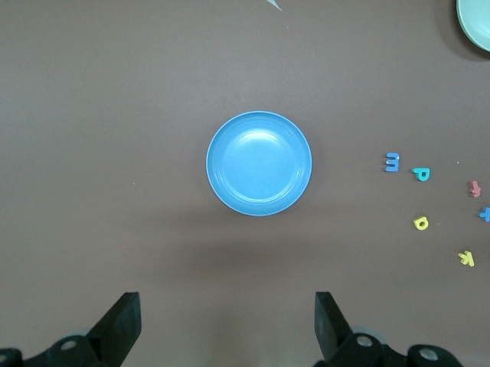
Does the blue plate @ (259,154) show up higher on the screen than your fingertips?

Yes.

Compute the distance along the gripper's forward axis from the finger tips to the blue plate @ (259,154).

Approximately 41.5cm.

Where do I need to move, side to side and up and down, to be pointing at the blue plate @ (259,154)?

Move the gripper 3.2cm right and 8.8cm up.

